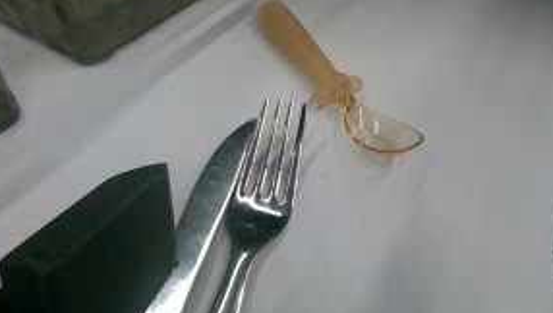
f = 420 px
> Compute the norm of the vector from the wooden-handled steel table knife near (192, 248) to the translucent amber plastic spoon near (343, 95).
roughly 101 millimetres
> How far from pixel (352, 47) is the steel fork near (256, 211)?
Roughly 125 millimetres in a straight line.
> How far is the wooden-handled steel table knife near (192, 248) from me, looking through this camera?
Close to 150 millimetres.
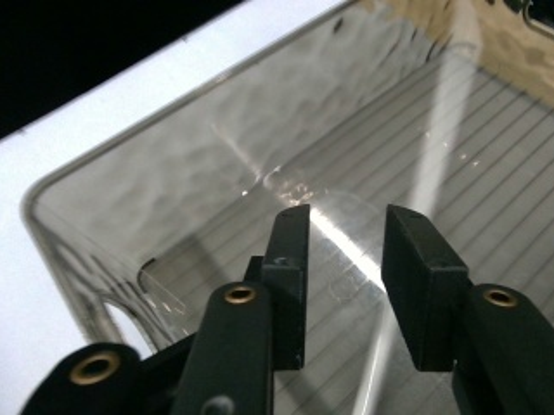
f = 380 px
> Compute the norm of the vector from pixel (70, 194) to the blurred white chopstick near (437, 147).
roughly 179 millimetres
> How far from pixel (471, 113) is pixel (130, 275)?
Roughly 207 millimetres in a straight line.
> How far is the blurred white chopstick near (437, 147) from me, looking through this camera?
Close to 206 millimetres.
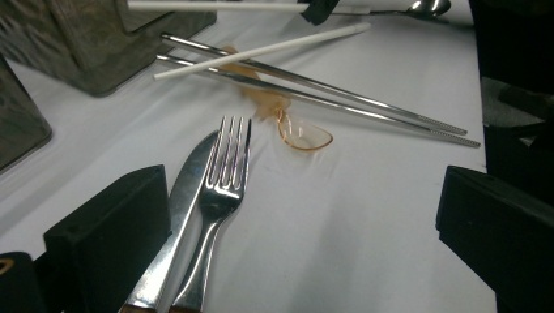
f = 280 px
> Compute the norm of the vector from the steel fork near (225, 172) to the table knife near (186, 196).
roughly 26 millimetres
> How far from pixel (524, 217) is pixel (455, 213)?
Roughly 17 millimetres in a straight line.
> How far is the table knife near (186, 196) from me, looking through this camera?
Close to 152 millimetres.
